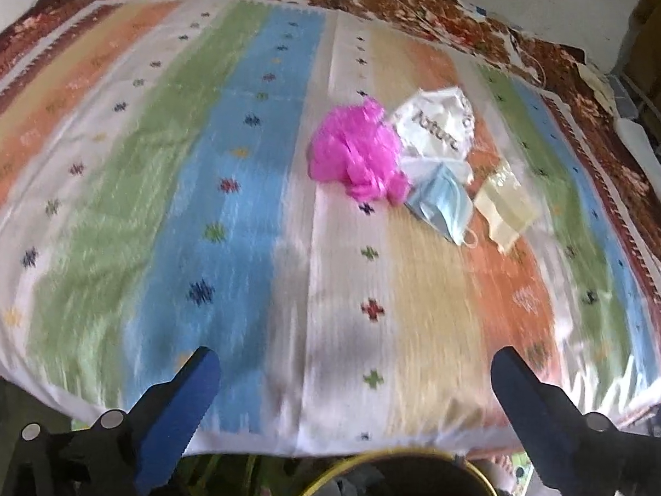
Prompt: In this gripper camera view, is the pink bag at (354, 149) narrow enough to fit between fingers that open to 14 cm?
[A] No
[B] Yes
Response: [B] Yes

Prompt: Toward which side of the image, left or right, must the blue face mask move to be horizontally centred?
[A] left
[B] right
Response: [A] left

